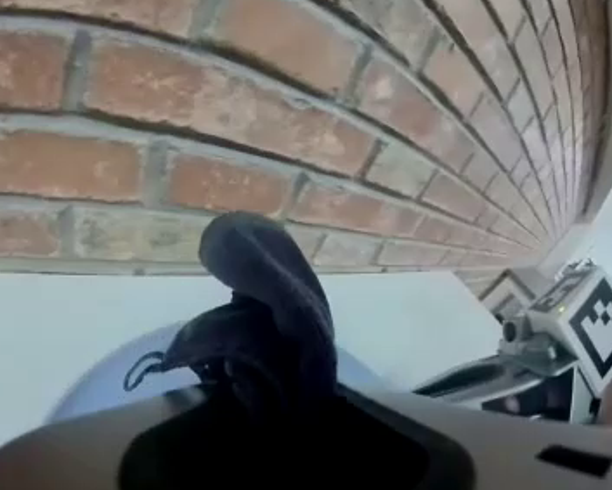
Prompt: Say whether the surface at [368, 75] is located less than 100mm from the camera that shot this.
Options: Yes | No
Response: No

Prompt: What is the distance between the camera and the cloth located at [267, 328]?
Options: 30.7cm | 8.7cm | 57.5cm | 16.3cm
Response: 8.7cm

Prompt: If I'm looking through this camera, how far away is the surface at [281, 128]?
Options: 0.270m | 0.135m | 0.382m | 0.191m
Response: 0.191m

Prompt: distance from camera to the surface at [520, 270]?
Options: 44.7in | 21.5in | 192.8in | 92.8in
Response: 44.7in

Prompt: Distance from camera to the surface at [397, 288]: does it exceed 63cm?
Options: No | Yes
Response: No

